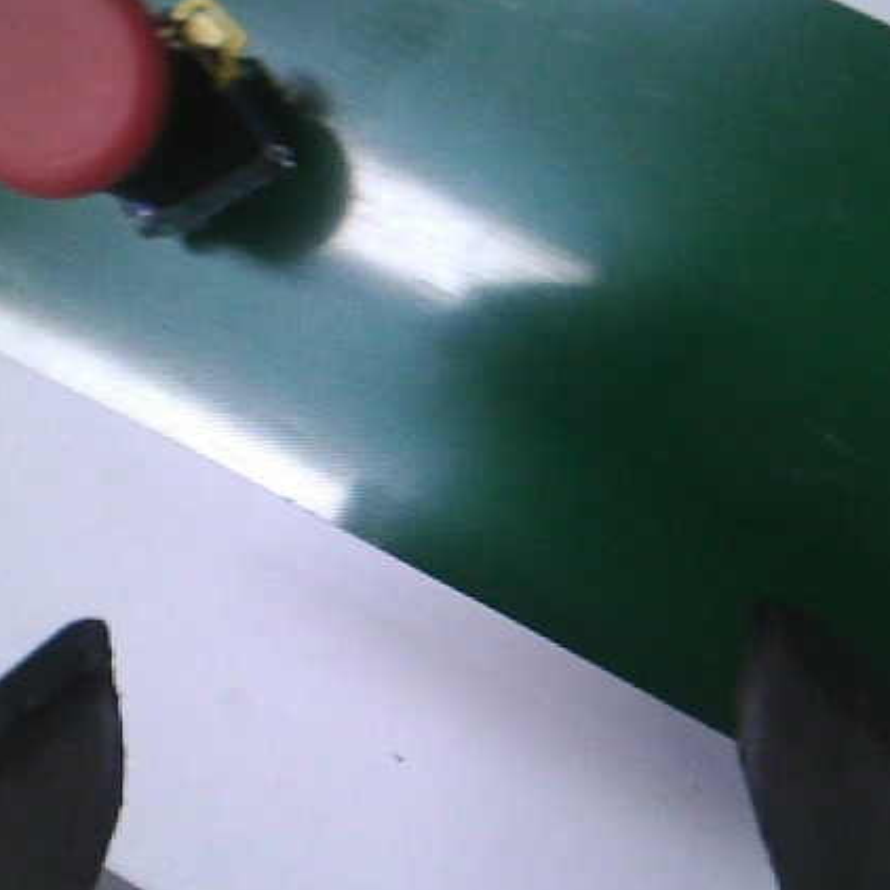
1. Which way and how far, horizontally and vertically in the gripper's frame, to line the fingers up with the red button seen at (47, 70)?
You'd move 5.4 cm left and 6.4 cm up.
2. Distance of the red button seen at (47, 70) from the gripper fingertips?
Close to 9.7 cm.
